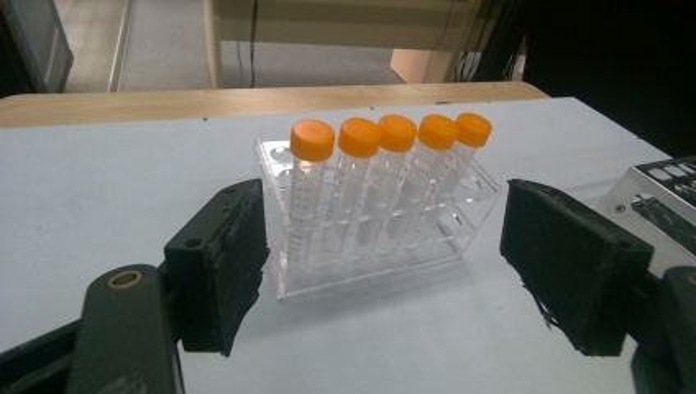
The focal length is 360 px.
Would you say the orange cap at pixel column 312, row 137 is wider than 1.6 inches? (Y/N)
N
depth of the orange cap at pixel column 312, row 137
I need it in inches.
6.5 inches
